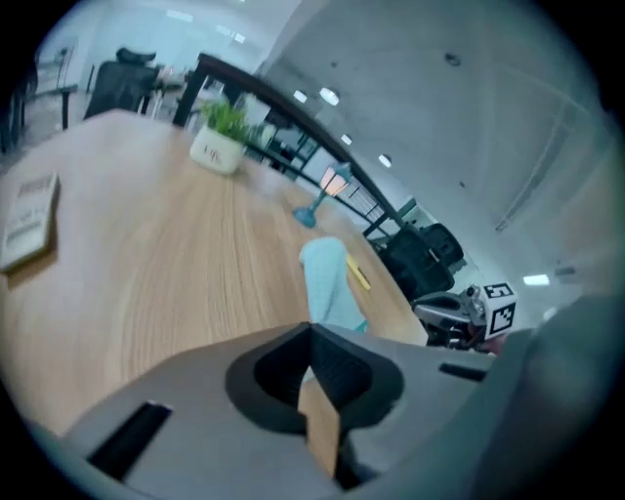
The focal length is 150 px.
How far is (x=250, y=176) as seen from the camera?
1.270 feet

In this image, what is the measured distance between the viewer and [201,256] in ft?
0.532

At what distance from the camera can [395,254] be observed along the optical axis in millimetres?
981

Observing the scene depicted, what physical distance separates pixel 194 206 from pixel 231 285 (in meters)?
0.149

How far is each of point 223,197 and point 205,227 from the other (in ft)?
0.311

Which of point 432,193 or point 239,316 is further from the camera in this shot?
point 432,193

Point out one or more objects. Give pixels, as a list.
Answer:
- pouch (325, 278)

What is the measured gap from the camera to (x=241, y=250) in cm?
21.1

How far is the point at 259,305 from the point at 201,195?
21.7 cm

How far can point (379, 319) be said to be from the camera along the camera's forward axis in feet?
1.066

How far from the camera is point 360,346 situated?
0.062 metres

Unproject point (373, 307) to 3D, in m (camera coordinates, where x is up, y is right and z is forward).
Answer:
(-0.148, 0.161, 0.348)

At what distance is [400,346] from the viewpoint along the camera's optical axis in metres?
0.055

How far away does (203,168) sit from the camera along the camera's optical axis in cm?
26.5

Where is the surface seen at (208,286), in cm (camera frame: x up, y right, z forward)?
(-4.2, -11.8, 14.7)

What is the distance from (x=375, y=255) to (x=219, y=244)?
685 mm

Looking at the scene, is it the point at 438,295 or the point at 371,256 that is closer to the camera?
the point at 438,295

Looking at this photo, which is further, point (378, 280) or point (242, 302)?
point (378, 280)
